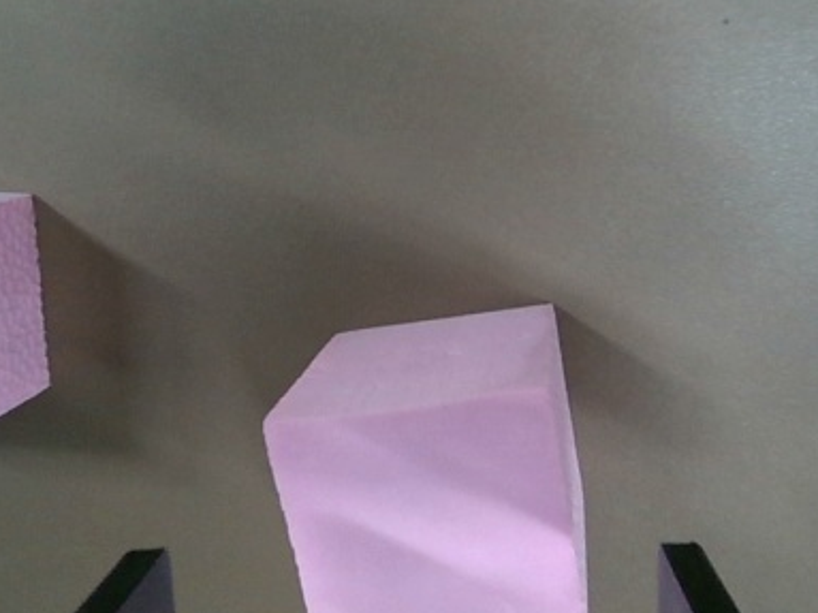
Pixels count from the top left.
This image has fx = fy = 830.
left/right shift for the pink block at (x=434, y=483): Right: 0.3 cm
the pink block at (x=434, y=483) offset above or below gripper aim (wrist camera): Up: 1.3 cm
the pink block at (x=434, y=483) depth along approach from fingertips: 0.5 cm
